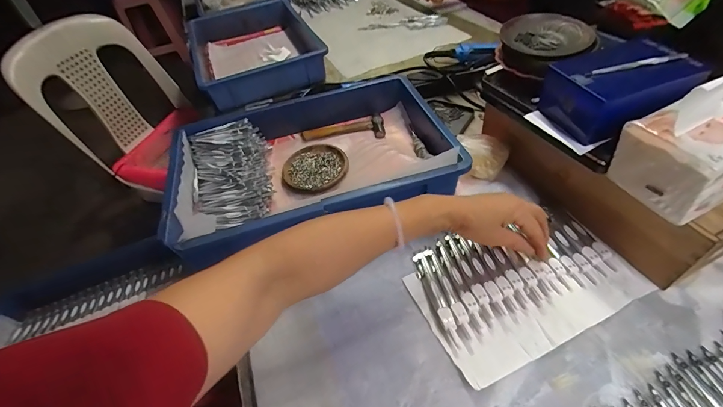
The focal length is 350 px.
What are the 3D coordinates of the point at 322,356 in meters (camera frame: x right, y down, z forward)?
(-0.044, 0.173, 0.390)

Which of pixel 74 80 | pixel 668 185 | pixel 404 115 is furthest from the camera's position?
pixel 74 80

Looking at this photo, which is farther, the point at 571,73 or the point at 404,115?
the point at 404,115

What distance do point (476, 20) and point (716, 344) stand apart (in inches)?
39.99

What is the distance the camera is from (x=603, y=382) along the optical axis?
35.1 cm

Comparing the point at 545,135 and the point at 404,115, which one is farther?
the point at 404,115

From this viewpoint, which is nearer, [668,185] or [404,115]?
[668,185]

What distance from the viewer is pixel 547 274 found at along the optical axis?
424 millimetres

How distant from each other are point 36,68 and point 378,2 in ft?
3.38

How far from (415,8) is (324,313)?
39.82 inches

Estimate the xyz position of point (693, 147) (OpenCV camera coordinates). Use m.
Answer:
(0.303, -0.051, 0.315)

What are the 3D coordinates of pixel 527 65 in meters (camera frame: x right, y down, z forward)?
(0.228, -0.190, 0.476)

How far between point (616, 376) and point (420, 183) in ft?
0.97

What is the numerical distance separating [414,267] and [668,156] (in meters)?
0.29

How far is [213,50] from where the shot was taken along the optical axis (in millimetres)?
1007

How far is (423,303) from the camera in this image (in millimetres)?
423

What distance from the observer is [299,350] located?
391mm

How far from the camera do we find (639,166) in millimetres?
359

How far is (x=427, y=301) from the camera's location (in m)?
0.42

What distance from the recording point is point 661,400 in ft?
1.09

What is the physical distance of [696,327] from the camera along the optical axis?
0.38 meters

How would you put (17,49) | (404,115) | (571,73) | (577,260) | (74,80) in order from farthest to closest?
(74,80)
(17,49)
(404,115)
(577,260)
(571,73)

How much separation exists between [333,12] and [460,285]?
3.542 feet
